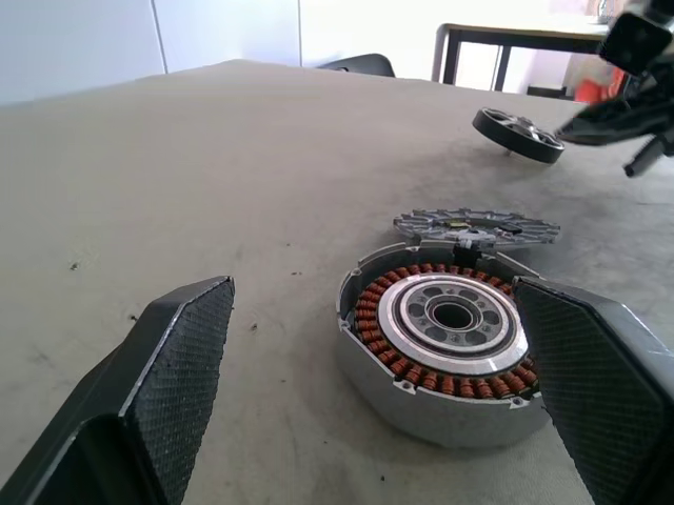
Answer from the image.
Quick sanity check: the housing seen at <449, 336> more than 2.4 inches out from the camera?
Yes
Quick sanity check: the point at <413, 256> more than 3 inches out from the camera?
Yes
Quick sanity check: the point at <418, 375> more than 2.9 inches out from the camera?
Yes
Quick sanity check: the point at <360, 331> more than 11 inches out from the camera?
No
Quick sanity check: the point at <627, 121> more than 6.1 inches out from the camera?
Yes
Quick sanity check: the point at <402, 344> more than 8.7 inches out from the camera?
No
